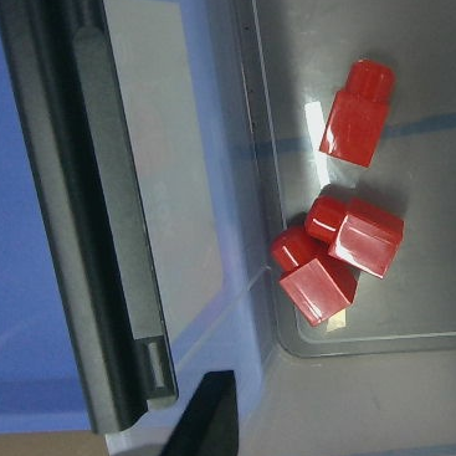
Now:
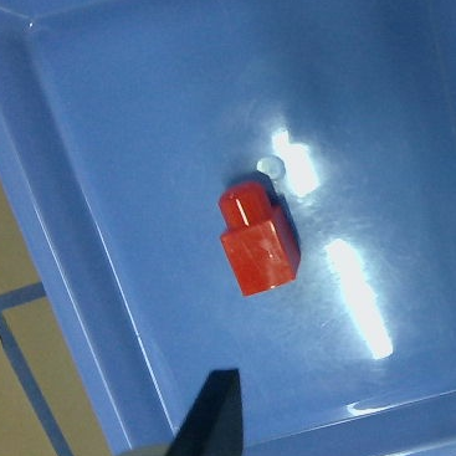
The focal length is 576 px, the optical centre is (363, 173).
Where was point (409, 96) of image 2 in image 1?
hidden
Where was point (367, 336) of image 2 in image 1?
hidden
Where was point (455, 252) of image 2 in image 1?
hidden
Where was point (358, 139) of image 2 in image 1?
hidden
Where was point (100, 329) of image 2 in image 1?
out of view
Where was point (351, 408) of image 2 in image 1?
hidden
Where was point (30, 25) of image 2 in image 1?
out of view
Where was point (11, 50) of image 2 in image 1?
out of view
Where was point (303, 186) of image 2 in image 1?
hidden
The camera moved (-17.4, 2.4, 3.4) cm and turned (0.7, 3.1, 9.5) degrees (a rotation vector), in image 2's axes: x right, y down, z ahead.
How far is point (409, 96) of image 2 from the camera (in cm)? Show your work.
In image 1: hidden, so can't triangulate
Depth ≈ 31.9 cm
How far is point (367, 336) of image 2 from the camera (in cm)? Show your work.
In image 1: hidden, so can't triangulate
Depth ≈ 35.2 cm
